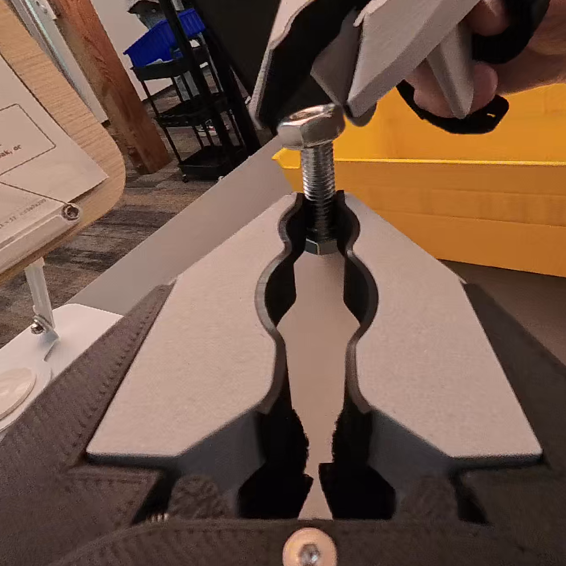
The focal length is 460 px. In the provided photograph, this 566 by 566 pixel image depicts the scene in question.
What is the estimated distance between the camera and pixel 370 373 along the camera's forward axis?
0.252 ft

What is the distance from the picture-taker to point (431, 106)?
206 mm

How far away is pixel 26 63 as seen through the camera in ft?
1.178

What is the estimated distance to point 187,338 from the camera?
8.6 cm

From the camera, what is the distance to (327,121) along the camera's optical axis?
117 millimetres

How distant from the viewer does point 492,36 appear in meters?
0.146

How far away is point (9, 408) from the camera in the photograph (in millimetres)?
406

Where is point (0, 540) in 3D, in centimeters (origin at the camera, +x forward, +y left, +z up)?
(6.2, 3.3, -3.0)

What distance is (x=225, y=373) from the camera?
80 mm

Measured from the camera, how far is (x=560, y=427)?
0.066 m
